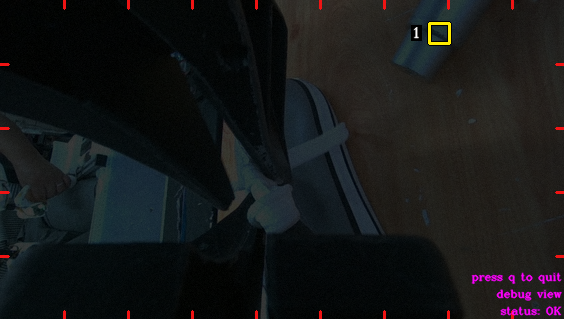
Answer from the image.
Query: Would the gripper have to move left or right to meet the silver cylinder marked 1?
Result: That's right.
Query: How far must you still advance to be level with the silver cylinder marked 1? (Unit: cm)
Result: Still 5.8cm.
